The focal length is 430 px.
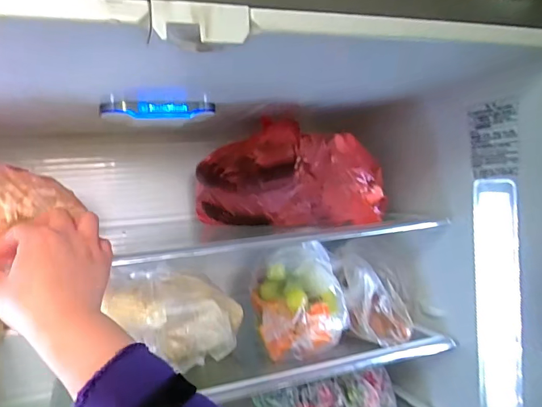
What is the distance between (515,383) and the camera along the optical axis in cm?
50.1

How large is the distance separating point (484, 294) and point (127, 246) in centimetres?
58.6

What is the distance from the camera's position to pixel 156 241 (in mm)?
794

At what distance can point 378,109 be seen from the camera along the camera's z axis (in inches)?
24.60

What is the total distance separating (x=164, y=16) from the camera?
28.0cm

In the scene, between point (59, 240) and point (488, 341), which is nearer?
point (59, 240)

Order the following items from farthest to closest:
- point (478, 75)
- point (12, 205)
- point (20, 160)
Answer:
point (20, 160), point (478, 75), point (12, 205)

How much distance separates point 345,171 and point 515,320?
0.827ft

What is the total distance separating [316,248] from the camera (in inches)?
22.85

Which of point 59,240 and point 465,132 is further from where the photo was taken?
point 465,132

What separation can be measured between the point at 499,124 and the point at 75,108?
61.3 centimetres

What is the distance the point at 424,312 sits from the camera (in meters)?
0.614

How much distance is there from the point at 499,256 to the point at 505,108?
0.545 feet

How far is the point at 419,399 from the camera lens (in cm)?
62.3

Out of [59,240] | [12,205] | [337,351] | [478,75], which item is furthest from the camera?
[337,351]

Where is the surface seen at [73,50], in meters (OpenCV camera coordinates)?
(-0.305, -0.235, 0.648)

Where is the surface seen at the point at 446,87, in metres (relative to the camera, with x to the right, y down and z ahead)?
(0.216, -0.143, 0.541)

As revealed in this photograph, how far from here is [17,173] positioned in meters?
0.456

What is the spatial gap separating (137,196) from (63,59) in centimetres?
25.4

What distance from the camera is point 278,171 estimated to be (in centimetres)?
55.4

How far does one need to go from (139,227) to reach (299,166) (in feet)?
1.259

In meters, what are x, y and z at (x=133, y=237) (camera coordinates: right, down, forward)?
(-0.258, 0.063, 0.790)

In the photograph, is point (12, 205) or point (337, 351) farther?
point (337, 351)
